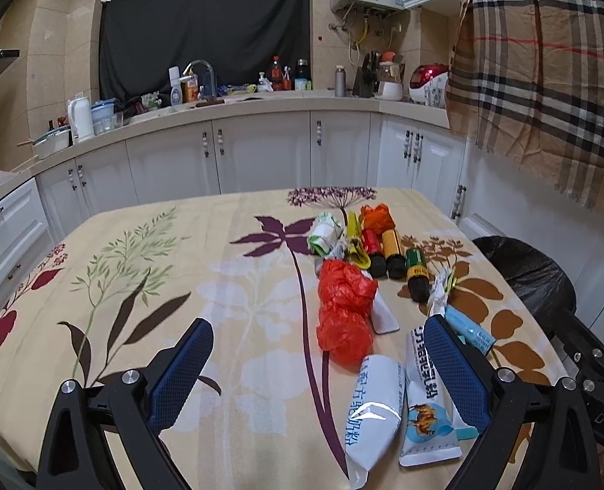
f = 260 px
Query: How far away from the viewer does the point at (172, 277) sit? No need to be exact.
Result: Approximately 11 inches.
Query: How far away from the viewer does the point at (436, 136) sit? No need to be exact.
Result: Approximately 31 inches.
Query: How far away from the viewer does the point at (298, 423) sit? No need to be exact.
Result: Approximately 6 inches.
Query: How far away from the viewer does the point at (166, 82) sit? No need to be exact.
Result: Approximately 51 inches.
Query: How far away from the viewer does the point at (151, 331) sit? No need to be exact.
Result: Approximately 9 inches.
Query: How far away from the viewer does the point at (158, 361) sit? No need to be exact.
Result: Approximately 3 inches.
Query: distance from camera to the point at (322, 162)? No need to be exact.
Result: Approximately 48 inches.
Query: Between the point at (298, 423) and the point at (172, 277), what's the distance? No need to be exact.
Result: Approximately 9 inches.
